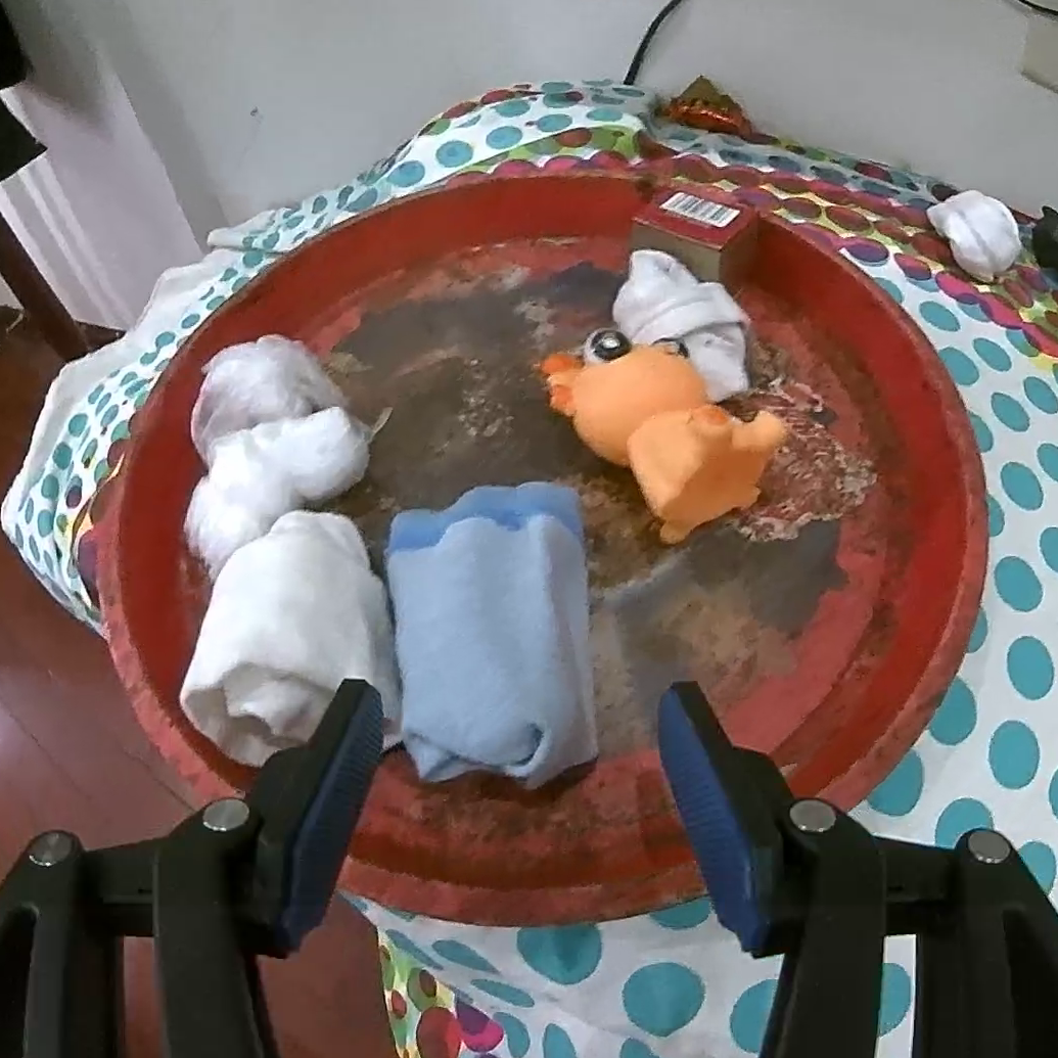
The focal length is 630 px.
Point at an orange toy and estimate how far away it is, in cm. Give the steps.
Pixel: (639, 406)
Edge pixels: (599, 332), (743, 507)
Apparent span = √((743 - 599)² + (507 - 332)²) = 227 px
Actual span ≈ 7.5 cm
Depth = focal length · actual span / apparent span = 630 · 7.5 / 227 = 20.8 cm
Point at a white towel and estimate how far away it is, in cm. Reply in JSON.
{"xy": [661, 300], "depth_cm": 22.5}
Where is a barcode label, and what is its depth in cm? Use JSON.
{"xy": [695, 208], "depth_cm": 24.6}
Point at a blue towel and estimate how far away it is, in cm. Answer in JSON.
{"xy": [486, 577], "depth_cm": 17.1}
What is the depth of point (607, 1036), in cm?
14.4
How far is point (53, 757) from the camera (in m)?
0.776
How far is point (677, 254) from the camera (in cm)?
24.4
